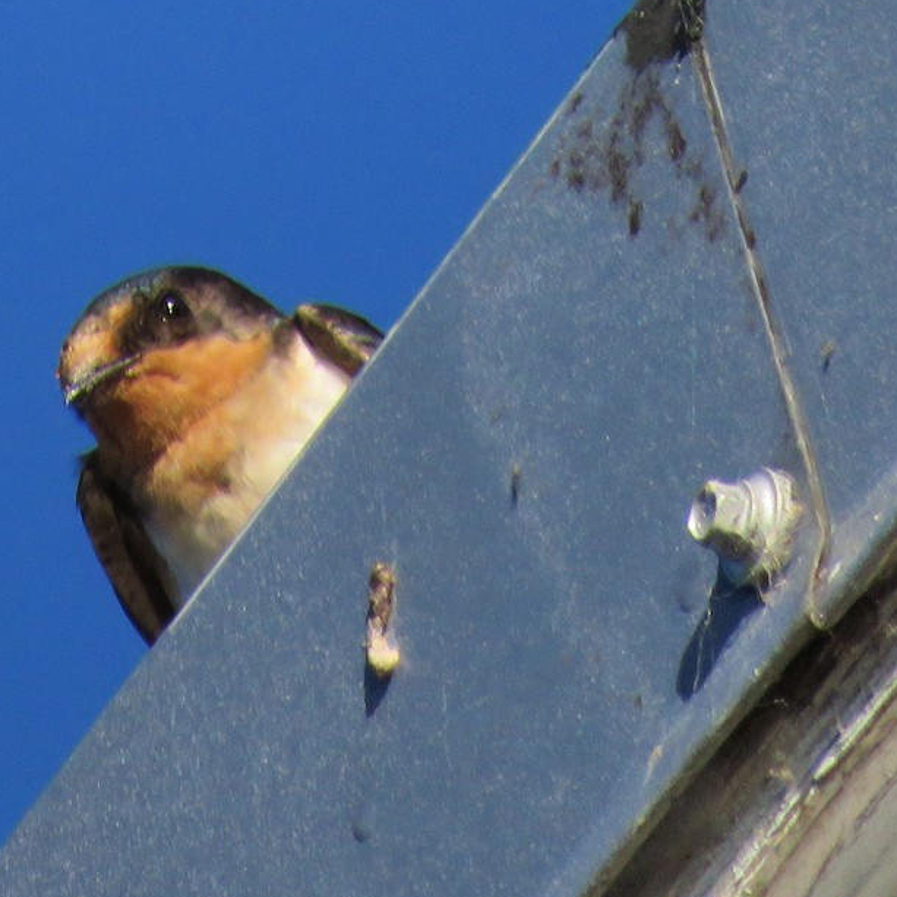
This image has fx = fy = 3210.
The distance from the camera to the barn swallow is 45 centimeters.
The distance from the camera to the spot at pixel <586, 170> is 25 centimeters.
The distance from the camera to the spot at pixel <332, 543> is 25 centimeters.
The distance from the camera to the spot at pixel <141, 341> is 46 centimeters.
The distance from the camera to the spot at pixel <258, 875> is 25 centimeters.
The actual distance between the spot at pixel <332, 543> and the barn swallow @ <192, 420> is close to 20 centimeters.
